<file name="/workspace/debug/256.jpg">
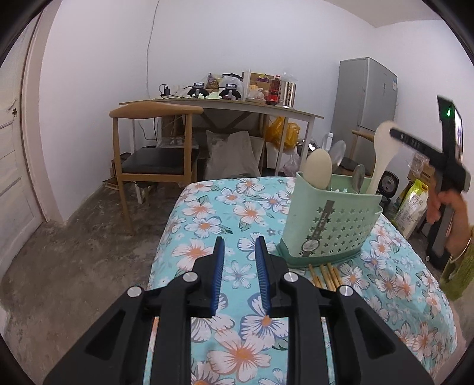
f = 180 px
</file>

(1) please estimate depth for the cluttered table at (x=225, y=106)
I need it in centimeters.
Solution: 88.3
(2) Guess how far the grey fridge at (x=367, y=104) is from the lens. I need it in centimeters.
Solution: 139.1
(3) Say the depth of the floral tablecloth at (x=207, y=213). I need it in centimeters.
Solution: 35.2
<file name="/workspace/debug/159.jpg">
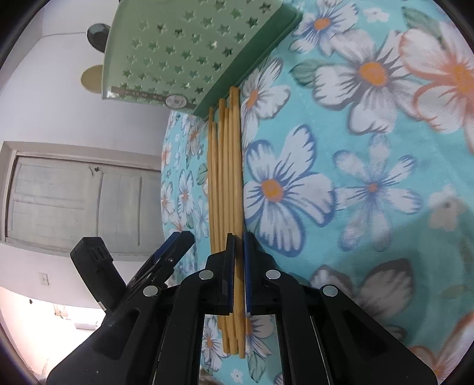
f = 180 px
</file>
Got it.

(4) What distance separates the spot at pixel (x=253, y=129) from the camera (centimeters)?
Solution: 12.0
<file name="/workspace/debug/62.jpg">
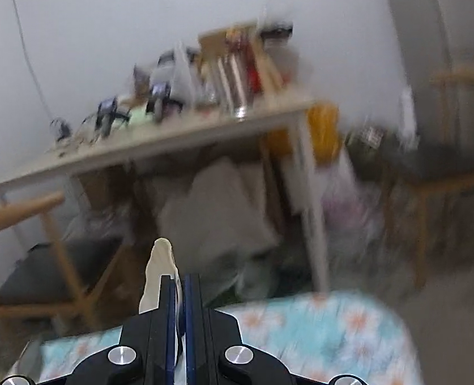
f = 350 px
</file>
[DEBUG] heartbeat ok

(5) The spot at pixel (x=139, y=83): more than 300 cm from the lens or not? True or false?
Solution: False.
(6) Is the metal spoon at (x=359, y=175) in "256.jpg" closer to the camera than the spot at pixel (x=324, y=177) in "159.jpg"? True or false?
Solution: False.
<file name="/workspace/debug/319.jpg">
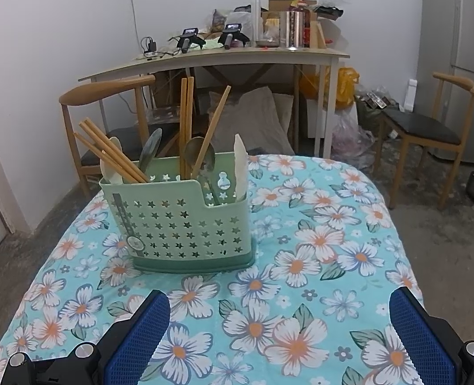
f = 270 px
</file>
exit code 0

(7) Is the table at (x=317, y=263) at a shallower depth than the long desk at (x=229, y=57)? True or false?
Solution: True.
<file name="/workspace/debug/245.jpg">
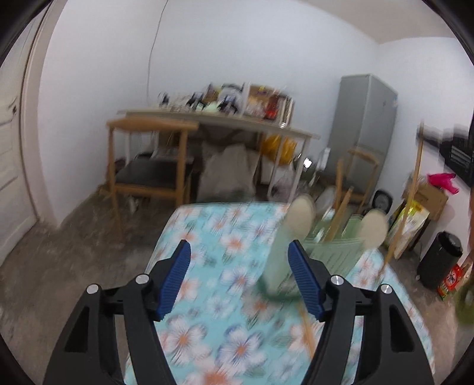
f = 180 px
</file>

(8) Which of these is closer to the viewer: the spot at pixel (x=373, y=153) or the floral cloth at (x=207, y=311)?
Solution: floral cloth at (x=207, y=311)
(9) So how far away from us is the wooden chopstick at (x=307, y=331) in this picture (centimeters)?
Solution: 21.4
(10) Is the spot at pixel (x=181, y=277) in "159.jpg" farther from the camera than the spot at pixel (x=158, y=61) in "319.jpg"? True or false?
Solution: False.
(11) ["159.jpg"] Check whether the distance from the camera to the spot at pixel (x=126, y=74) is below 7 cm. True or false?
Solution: False.
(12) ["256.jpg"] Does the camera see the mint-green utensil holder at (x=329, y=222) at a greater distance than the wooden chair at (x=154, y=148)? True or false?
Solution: False.
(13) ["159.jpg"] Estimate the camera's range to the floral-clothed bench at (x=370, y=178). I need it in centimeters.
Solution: 5.9
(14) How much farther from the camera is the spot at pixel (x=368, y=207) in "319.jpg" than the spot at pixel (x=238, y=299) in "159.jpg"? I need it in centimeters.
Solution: 31.4
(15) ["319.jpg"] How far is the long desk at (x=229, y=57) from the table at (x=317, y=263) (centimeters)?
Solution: 89.2
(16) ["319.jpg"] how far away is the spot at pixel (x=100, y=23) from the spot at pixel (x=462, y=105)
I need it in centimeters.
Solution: 275.4
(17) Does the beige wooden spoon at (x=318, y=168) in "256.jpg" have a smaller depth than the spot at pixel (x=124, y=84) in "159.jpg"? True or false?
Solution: False.
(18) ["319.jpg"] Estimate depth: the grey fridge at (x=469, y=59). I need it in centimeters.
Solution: 115.7
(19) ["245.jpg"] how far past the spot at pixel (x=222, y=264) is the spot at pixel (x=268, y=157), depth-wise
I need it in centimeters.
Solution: 153.0
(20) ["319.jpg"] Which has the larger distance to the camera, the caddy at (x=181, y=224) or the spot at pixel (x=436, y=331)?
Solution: caddy at (x=181, y=224)
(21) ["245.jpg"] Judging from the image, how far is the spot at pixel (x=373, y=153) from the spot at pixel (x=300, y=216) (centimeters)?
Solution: 219.4
